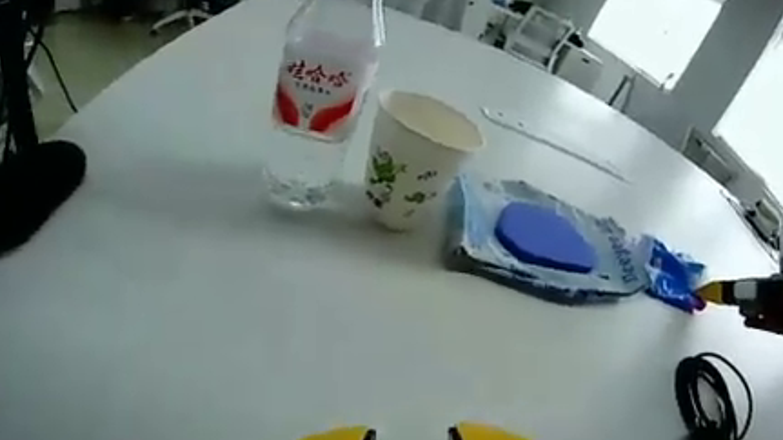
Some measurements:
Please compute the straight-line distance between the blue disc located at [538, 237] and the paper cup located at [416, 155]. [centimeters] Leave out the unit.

14.3

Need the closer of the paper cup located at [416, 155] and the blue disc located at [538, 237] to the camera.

paper cup

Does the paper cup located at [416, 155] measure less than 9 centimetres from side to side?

yep

